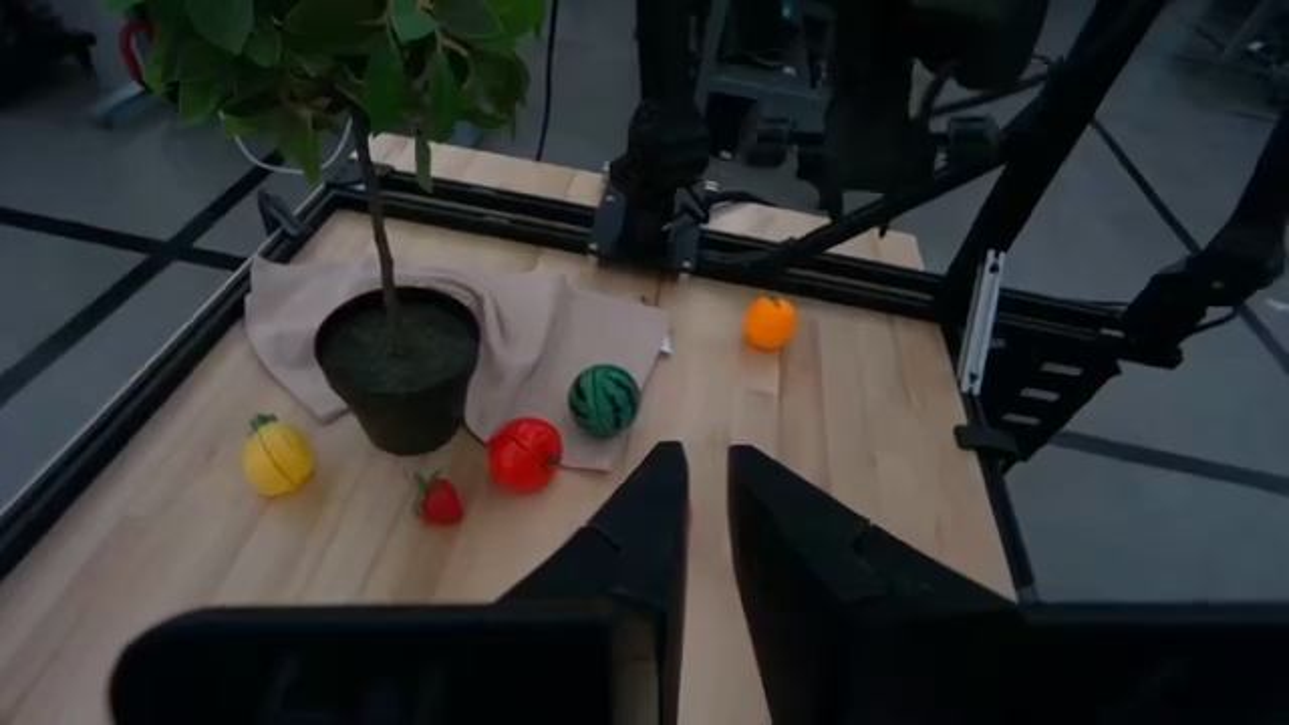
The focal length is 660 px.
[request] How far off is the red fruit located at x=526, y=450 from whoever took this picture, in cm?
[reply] ~50.5 centimetres
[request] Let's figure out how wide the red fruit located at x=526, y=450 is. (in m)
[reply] ~0.056 metres
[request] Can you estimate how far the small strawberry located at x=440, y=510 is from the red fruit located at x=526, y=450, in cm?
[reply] ~7.8 centimetres
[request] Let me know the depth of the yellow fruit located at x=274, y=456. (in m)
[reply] ~0.480 metres
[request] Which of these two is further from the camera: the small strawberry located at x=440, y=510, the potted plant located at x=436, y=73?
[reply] The small strawberry
